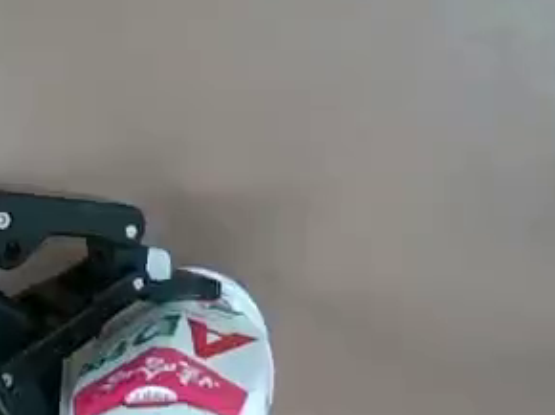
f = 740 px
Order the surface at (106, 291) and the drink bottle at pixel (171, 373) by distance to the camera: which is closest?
the drink bottle at pixel (171, 373)
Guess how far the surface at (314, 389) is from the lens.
34.2 centimeters
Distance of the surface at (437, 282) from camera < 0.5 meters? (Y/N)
Y
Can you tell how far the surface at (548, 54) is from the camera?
33.7 centimeters
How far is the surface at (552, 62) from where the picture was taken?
33.7 centimeters
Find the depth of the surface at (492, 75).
33.6 centimeters
